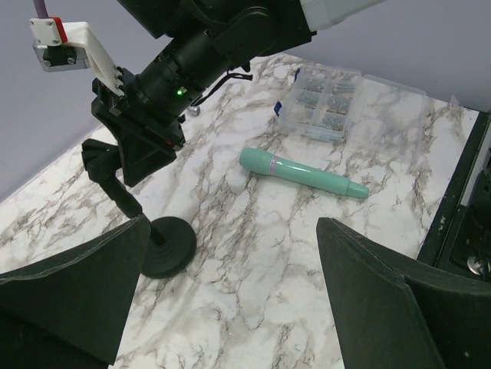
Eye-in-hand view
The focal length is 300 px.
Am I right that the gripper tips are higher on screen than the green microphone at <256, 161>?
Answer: no
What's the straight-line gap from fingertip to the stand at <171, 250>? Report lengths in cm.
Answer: 36.1
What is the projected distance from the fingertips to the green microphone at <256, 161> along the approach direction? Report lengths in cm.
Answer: 30.9
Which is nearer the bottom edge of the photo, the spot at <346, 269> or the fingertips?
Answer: the spot at <346, 269>
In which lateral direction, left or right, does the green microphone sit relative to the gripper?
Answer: right
